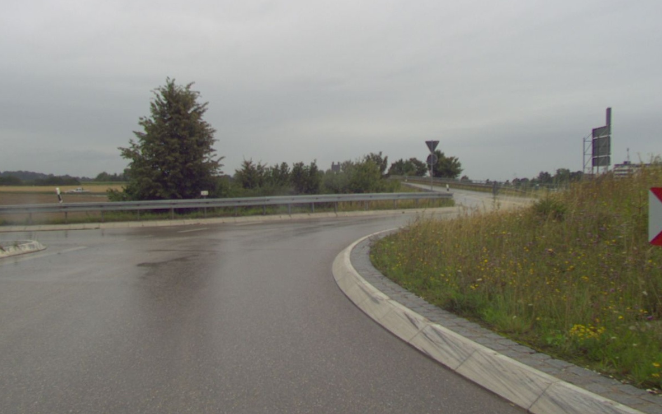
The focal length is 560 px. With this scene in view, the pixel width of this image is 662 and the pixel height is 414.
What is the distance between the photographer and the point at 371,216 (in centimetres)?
2599

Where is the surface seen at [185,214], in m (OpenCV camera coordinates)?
(-6.93, 0.37, 26.18)

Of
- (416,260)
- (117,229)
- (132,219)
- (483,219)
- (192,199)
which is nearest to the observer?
(416,260)

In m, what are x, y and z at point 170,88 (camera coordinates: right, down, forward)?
(-7.50, -5.38, 25.39)

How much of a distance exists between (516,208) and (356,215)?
486 inches

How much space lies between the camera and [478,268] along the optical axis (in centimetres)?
778

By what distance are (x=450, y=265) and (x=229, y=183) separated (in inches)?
765

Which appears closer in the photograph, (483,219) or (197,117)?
(483,219)

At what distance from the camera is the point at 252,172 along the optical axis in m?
31.1

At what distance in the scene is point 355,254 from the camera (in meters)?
10.4

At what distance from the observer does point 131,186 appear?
94.3 ft

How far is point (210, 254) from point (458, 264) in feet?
20.8

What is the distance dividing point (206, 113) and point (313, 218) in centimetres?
783

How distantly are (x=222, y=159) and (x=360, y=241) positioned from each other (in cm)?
1564

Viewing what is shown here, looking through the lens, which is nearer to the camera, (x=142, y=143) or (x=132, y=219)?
(x=132, y=219)

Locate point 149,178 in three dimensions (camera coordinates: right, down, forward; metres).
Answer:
(-8.20, -1.24, 24.64)

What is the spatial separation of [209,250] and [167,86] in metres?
15.2

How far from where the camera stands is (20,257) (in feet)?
38.9

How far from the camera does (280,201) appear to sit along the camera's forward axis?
77.1ft

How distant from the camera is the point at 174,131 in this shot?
25.5 metres

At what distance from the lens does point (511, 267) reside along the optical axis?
6.96 meters

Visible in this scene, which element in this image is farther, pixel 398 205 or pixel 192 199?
pixel 398 205

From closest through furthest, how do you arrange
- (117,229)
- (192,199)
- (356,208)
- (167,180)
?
(117,229) < (167,180) < (192,199) < (356,208)
